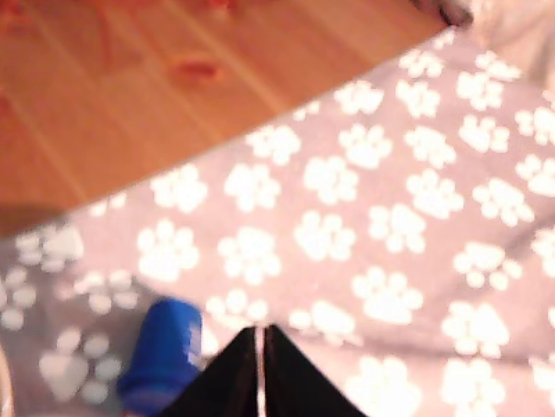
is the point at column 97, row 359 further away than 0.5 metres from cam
No.
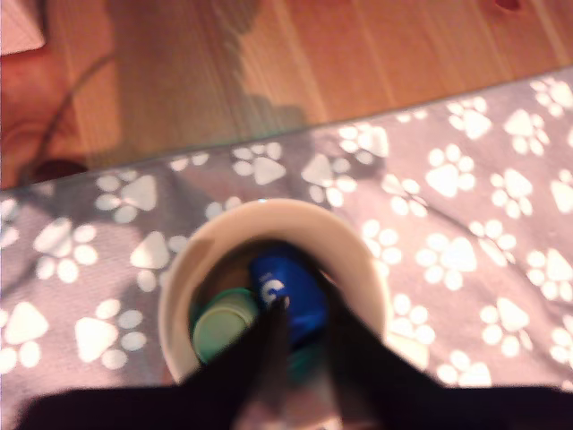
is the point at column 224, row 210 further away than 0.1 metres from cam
Yes.
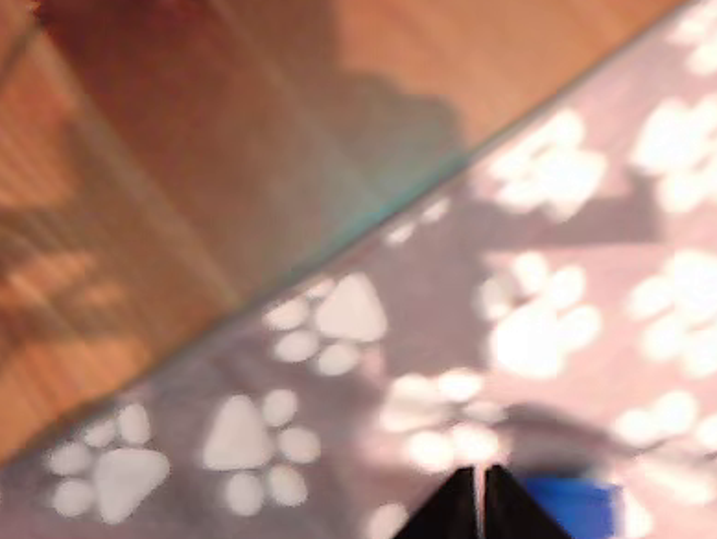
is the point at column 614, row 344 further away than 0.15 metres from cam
Yes.
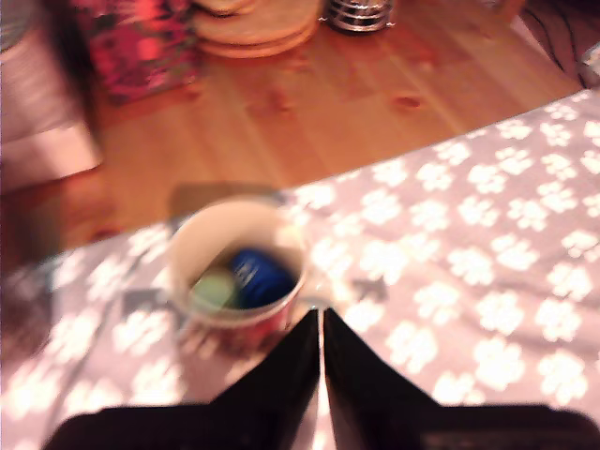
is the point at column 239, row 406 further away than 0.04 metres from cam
Yes.
